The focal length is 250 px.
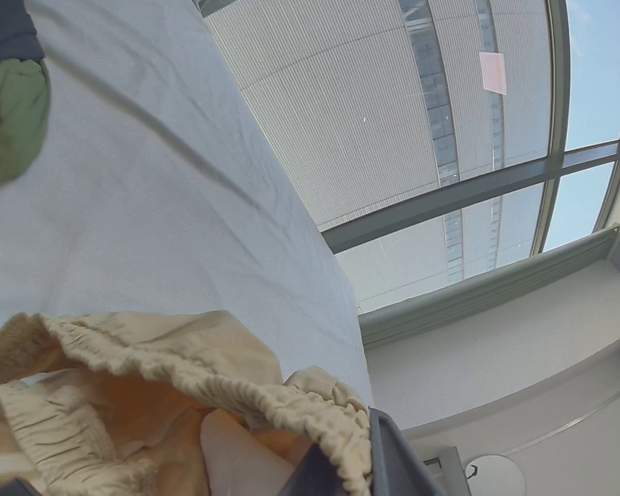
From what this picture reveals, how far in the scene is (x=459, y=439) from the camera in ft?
5.283

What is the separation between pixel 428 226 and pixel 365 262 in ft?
1.544

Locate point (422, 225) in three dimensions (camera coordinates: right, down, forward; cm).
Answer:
(68.3, -15.4, 144.2)

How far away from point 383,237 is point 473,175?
0.695 meters

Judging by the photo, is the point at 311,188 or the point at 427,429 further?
the point at 427,429

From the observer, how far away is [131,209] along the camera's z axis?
30.8 centimetres

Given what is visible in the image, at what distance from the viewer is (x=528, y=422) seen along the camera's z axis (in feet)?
4.523

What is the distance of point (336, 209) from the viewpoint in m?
1.462

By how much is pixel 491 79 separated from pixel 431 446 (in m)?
2.860

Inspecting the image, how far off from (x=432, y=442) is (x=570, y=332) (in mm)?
1623

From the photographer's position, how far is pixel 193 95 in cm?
55.6

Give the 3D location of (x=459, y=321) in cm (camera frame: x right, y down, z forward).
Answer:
(129.0, 62.2, 184.5)

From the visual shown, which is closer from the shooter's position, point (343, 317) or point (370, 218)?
point (343, 317)

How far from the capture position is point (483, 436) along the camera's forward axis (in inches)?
59.92

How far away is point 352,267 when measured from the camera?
64.56 inches

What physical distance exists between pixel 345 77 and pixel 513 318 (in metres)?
2.164

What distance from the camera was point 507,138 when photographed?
1.149 meters

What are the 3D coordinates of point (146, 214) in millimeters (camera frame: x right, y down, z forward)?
(-233, -53, 331)

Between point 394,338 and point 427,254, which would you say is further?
point 394,338

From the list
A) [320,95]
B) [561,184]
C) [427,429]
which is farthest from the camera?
[427,429]

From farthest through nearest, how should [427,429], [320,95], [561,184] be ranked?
[427,429]
[561,184]
[320,95]

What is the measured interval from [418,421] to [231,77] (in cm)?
233.7

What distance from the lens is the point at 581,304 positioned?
1.363 m
